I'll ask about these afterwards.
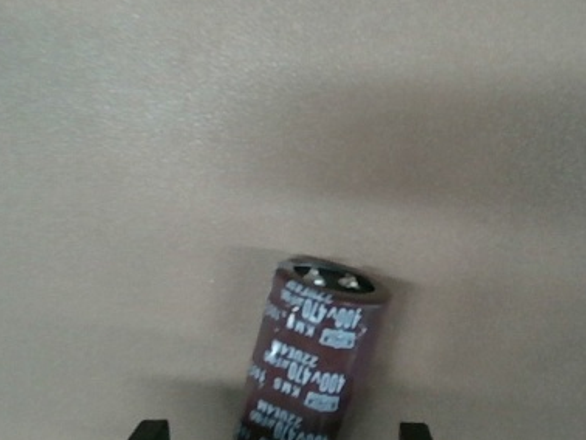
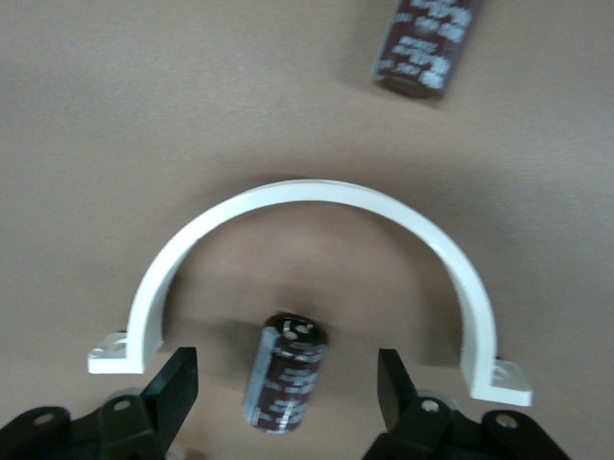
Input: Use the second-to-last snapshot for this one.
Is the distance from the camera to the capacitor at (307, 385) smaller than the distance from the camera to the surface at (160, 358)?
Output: yes
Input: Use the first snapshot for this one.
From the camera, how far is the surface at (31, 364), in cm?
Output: ~18.2 cm
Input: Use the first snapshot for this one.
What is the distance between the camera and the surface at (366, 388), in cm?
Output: ~16.7 cm
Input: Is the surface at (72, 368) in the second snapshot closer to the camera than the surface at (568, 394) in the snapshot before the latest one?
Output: no
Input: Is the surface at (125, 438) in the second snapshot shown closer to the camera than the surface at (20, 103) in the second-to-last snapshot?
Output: yes
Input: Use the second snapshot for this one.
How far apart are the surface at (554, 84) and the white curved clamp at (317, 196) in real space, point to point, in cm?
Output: ~11.1 cm
